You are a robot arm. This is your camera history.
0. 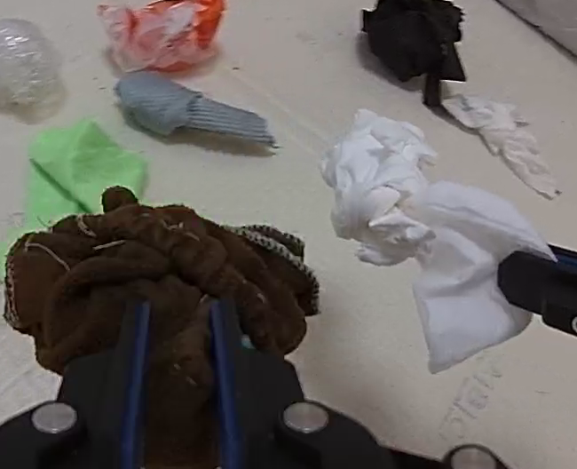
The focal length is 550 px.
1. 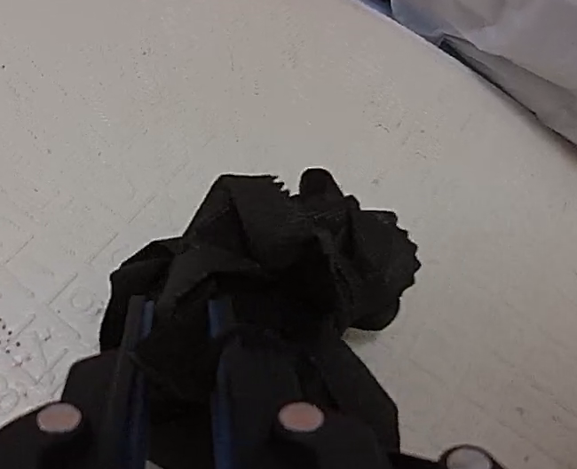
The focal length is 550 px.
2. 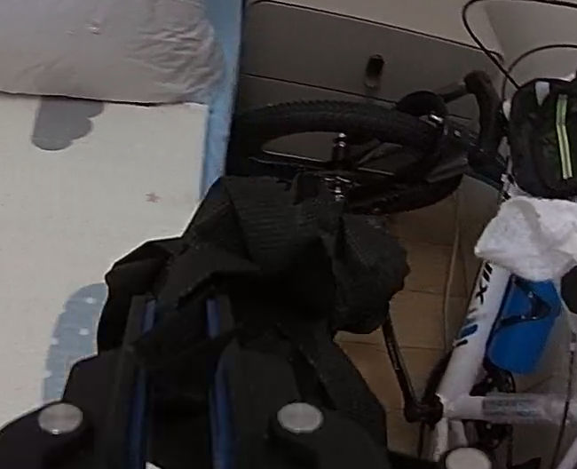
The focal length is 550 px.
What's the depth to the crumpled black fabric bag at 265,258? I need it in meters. 0.144
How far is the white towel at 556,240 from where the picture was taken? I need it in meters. 0.184
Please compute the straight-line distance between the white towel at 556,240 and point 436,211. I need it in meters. 1.066
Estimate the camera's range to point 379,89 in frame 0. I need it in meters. 0.476
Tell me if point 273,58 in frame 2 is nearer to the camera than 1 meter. yes
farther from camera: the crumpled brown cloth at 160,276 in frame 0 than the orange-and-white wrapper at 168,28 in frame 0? no
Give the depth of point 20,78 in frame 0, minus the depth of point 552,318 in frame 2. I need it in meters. -0.261
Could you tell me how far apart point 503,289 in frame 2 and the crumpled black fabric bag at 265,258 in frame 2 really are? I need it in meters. 0.601
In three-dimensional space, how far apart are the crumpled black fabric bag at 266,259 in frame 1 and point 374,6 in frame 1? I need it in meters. 0.266
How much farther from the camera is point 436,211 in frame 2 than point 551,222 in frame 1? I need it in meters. 0.941
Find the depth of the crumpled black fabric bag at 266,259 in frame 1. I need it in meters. 0.136
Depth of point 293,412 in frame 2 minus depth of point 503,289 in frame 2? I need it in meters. -0.586
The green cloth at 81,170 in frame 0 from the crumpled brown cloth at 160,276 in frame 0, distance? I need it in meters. 0.232
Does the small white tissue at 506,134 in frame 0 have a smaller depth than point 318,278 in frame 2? no
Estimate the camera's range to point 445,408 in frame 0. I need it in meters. 0.328
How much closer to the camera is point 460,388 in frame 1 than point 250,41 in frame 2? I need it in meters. 0.593
